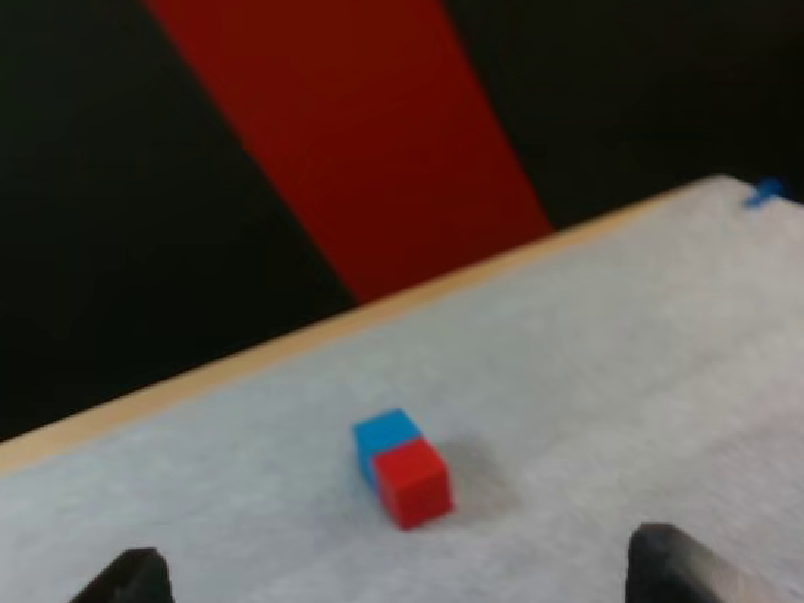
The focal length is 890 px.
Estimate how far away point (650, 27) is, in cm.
119.9
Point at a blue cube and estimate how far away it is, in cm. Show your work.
Position in the image: (389, 430)
Endpoints: (359, 464), (402, 411)
Span in pixels = √((402 - 359)² + (464 - 411)²) = 68 px
Real span ≈ 4.9 cm
Depth = focal length × real span / span in pixels = 890 × 4.9 / 68 = 64.1 cm
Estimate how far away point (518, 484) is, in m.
0.62
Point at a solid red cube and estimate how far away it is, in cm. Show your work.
Position in the image: (413, 476)
Endpoints: (399, 446), (428, 520)
Span in pixels = √((428 - 399)² + (520 - 446)²) = 79 px
Real span ≈ 5.2 cm
Depth = focal length × real span / span in pixels = 890 × 5.2 / 79 = 58.6 cm
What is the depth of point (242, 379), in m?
0.79
